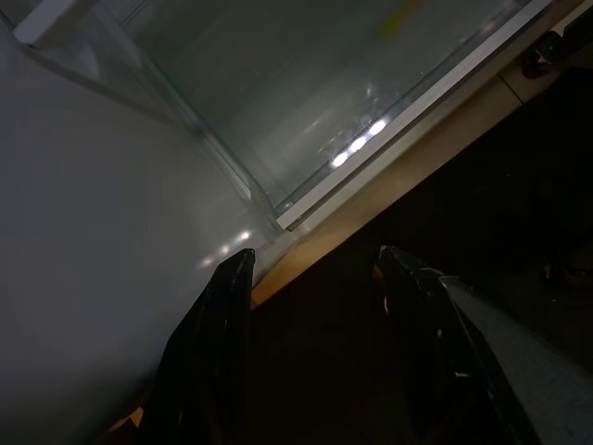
### Which has more distance from the camera: the spot at pixel 482,376 or the spot at pixel 565,262?
the spot at pixel 565,262

### Compute the depth of the spot at pixel 262,134 in camera coordinates.
approximately 46.5 cm

### How much deeper does the spot at pixel 346,87 sit in the image than the spot at pixel 412,419?
approximately 38.1 cm

### Give the depth of the spot at pixel 199,318 relative to the camera.
approximately 7.7 cm

### Determine whether the spot at pixel 270,101 is positioned at a distance of less than 98 cm from the camera. Answer yes or no.
yes

